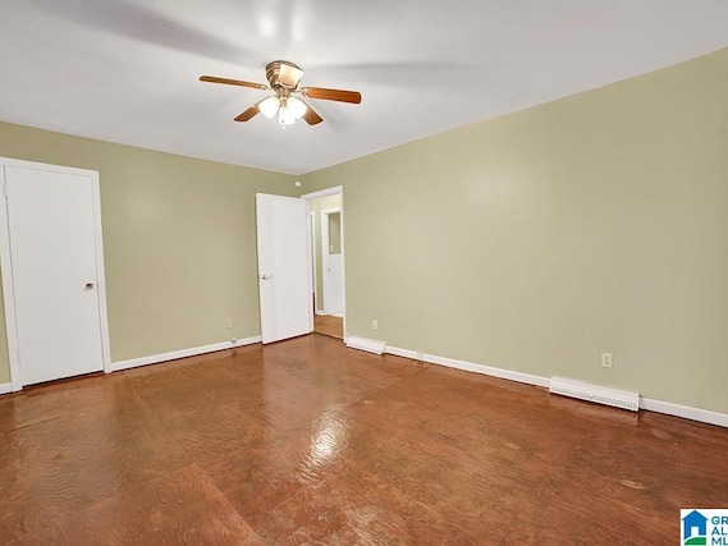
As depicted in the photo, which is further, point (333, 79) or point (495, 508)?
point (333, 79)

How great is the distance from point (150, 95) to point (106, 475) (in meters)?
2.67

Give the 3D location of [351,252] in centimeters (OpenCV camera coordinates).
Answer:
(-17, -29, 456)

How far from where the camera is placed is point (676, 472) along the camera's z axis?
1.77 m

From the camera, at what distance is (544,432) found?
221 cm

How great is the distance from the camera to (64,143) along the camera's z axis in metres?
3.31

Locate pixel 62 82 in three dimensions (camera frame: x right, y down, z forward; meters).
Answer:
(-2.18, -1.38, 2.36)

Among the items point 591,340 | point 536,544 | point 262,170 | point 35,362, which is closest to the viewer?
point 536,544

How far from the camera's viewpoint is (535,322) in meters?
2.96

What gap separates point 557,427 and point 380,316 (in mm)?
2332

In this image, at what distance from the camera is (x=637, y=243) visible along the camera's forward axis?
2.44m

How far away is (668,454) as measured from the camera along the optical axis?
6.32ft

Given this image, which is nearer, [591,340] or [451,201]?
[591,340]

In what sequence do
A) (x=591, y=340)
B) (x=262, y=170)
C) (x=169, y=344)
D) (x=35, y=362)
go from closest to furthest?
(x=591, y=340), (x=35, y=362), (x=169, y=344), (x=262, y=170)

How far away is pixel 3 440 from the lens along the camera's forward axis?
2.28m

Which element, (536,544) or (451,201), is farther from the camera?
(451,201)

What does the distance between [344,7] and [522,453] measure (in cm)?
276

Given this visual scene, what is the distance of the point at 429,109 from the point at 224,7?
1801mm

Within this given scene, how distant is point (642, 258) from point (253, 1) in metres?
3.07

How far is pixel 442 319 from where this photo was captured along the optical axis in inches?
143

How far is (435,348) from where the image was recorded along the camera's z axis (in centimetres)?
369

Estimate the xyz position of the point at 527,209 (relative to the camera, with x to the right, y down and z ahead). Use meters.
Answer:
(1.51, -0.59, 2.96)

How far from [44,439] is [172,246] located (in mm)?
2288
